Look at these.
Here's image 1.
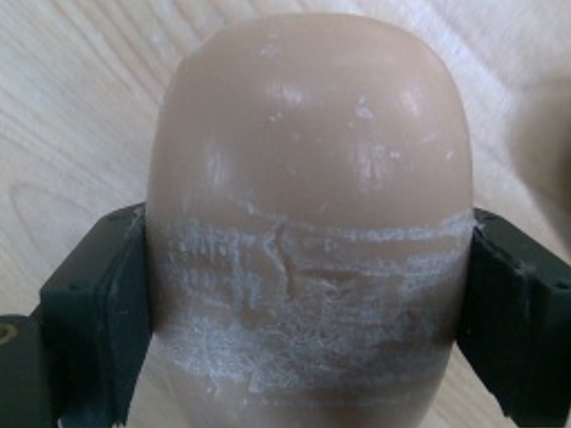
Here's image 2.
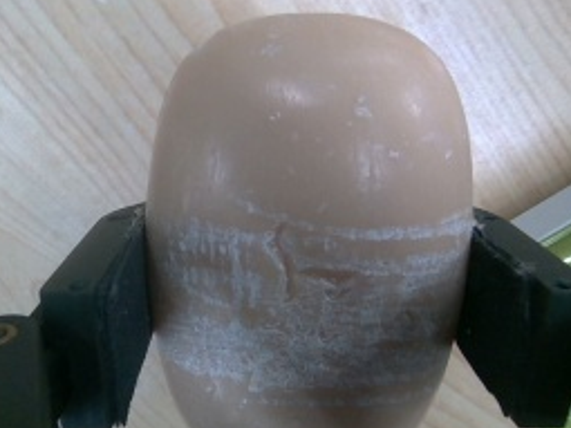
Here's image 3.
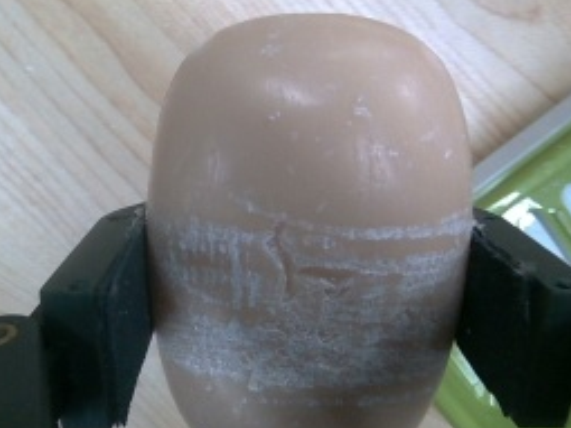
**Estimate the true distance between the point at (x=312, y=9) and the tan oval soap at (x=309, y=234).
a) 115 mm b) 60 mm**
a) 115 mm

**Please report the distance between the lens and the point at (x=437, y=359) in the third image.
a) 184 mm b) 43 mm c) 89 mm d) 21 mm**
c) 89 mm

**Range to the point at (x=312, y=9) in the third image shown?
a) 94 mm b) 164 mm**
b) 164 mm

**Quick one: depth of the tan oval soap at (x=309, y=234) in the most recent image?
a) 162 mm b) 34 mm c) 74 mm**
c) 74 mm

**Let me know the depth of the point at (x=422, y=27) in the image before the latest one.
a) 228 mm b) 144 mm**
b) 144 mm

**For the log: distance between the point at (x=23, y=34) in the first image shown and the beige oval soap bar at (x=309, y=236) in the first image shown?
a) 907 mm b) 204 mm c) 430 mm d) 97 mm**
d) 97 mm

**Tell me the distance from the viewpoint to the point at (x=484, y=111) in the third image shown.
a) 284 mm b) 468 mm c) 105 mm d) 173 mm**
d) 173 mm

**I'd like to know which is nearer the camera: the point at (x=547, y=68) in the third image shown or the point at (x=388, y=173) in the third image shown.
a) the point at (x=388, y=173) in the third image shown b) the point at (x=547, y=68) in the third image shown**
a) the point at (x=388, y=173) in the third image shown

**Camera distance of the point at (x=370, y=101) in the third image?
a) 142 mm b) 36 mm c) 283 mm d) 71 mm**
d) 71 mm

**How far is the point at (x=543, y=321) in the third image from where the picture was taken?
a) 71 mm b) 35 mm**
a) 71 mm

